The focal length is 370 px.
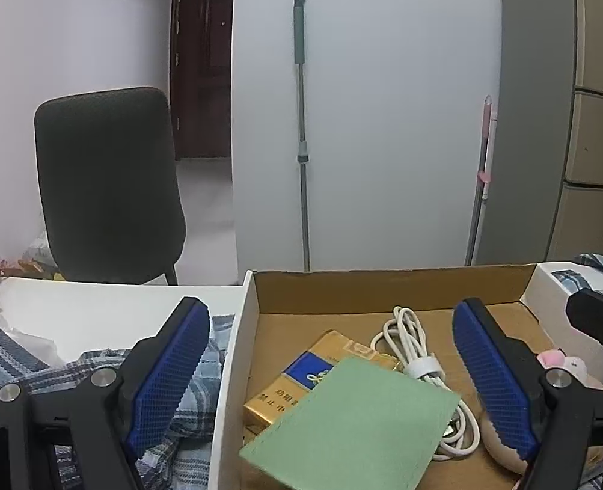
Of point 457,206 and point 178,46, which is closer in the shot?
point 457,206

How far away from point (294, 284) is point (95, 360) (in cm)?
14.9

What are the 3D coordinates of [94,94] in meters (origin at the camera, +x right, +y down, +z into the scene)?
(-0.481, -0.323, 0.695)

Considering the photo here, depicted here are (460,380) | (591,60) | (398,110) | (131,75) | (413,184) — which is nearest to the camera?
(460,380)

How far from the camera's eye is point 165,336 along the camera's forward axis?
87mm

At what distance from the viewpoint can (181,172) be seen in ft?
11.72

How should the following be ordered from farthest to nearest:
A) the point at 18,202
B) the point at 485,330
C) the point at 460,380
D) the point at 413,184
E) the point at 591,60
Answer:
the point at 18,202 > the point at 413,184 > the point at 591,60 > the point at 460,380 > the point at 485,330

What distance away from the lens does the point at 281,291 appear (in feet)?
0.90

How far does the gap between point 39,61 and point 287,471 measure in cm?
229.6

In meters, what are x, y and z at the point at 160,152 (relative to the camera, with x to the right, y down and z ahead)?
(-0.354, -0.222, 0.855)

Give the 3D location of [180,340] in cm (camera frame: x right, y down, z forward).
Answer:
(-3.1, 2.5, 8.9)

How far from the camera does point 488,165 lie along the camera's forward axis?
124.2cm

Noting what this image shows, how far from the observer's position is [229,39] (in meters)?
3.26

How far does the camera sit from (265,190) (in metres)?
1.31

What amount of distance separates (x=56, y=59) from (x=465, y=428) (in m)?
2.47

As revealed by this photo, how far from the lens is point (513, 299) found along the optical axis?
285mm

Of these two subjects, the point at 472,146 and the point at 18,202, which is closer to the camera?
the point at 472,146

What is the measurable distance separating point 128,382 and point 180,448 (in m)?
0.14

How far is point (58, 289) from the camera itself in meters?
0.31

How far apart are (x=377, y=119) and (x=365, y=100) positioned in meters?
0.08

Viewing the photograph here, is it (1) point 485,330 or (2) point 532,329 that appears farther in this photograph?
(2) point 532,329

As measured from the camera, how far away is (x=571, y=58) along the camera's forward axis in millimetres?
669

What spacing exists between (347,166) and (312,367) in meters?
1.12
